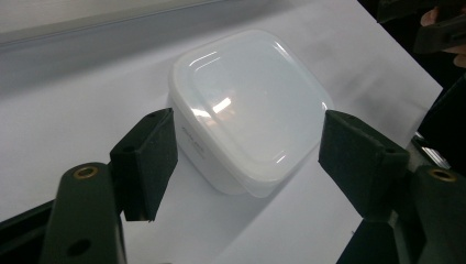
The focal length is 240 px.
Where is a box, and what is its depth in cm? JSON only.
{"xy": [250, 103], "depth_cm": 17.3}
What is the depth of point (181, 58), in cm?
16.7
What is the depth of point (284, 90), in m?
0.19
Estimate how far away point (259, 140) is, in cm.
16.3
